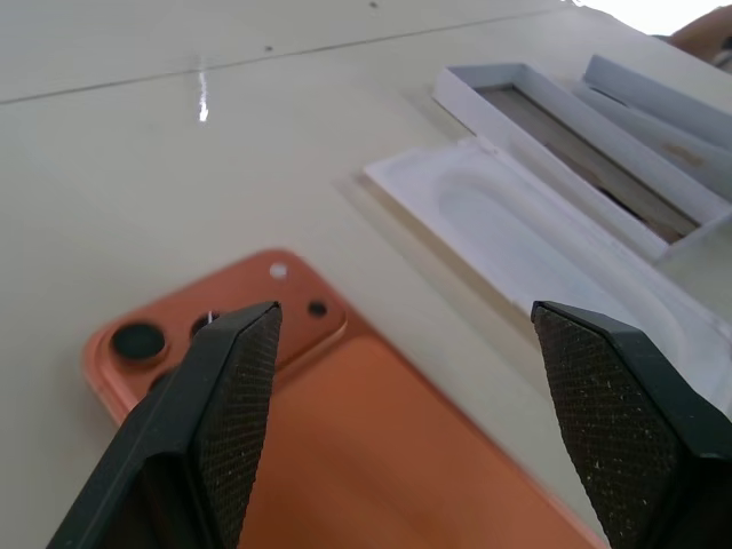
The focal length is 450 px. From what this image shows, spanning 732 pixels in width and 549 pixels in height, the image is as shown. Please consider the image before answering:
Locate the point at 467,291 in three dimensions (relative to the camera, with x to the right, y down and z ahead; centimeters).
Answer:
(4.2, 0.6, 18.8)

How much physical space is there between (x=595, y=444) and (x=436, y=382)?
8.2cm

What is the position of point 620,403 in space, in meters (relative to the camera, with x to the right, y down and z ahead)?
(0.039, 0.019, 0.068)

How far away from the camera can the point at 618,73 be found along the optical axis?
378 millimetres

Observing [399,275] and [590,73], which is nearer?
[399,275]

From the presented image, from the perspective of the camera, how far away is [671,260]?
0.793 feet

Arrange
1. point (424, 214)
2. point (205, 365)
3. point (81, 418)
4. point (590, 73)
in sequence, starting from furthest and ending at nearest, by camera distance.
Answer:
point (590, 73)
point (424, 214)
point (81, 418)
point (205, 365)

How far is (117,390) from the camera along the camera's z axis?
0.386 ft

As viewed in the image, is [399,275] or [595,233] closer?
[399,275]

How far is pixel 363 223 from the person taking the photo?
0.201 metres

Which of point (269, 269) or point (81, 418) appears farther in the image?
point (269, 269)

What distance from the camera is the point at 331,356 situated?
0.142 m

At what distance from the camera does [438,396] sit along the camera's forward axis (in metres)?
0.142

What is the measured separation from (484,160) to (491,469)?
18.7 cm

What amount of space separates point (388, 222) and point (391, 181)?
29 millimetres

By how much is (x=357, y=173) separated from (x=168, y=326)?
125 millimetres

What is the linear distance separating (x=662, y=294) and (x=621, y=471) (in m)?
0.186

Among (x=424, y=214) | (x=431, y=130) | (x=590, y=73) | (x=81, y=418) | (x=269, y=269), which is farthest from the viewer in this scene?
(x=590, y=73)

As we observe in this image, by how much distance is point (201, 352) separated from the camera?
0.071 m

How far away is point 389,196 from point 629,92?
0.297m

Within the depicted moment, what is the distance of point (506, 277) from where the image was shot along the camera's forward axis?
0.199 metres

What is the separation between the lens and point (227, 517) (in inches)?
2.55

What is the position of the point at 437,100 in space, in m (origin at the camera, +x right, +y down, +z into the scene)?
(0.047, -0.119, 0.302)
